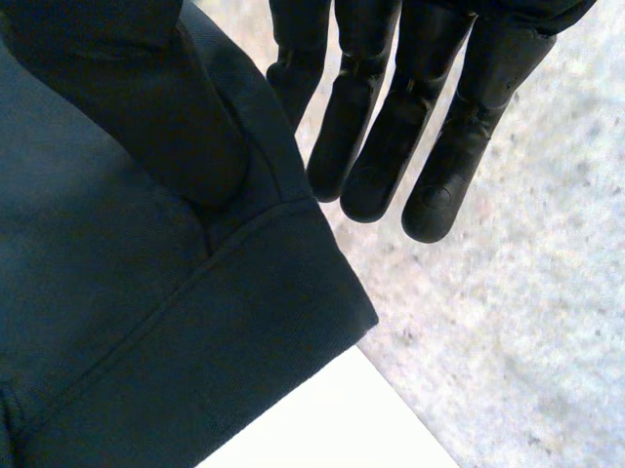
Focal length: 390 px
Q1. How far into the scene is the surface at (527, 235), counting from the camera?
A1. Roughly 51.5 centimetres.

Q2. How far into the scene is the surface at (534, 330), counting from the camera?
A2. Roughly 50.9 centimetres.

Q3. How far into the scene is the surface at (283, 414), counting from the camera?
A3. Roughly 38.6 centimetres.

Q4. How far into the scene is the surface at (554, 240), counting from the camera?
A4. Roughly 50.0 centimetres.

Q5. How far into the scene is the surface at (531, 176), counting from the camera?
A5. Roughly 51.4 centimetres.

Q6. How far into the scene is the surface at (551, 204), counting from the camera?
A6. Roughly 50.3 centimetres.

